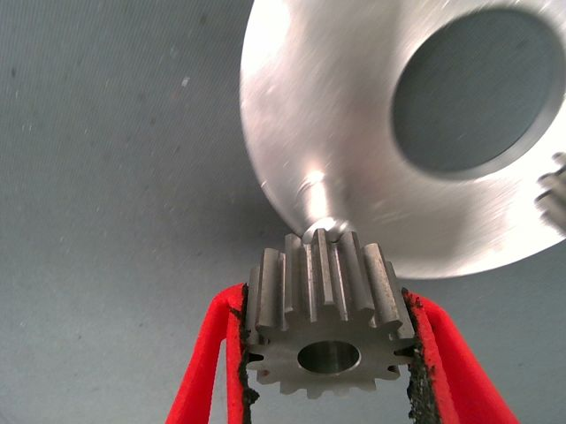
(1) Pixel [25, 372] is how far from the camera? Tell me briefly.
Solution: I'd estimate 18.3 cm.
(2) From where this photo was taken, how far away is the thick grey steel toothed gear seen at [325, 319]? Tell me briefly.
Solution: Somewhere near 7.4 cm.
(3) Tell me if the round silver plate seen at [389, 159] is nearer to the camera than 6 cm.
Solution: no
